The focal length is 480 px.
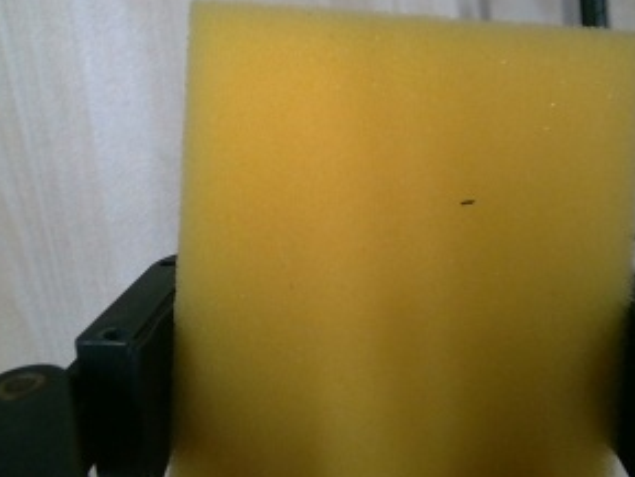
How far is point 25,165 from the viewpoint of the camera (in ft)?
0.515

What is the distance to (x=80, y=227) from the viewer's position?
0.158 m

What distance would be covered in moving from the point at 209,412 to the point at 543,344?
4.5 centimetres

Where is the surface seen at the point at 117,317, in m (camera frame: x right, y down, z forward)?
(-0.028, 0.011, 0.068)

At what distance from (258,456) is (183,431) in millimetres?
12

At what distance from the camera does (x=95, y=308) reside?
6.28 inches

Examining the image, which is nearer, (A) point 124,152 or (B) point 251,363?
(B) point 251,363

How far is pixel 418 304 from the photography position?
61 millimetres

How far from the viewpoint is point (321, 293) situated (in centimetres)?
6.1

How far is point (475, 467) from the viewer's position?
63mm

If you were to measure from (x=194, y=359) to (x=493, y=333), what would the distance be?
40 mm

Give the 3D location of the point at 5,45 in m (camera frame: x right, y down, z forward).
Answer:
(-0.100, -0.062, 0.155)

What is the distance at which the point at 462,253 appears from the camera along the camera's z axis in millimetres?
60

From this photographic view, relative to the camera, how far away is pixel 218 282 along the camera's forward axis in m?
0.062

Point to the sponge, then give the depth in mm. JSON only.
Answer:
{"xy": [409, 264], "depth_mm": 60}

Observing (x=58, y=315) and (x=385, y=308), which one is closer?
(x=385, y=308)

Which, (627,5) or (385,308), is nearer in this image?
(385,308)

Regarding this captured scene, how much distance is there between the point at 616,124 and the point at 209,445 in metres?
0.069
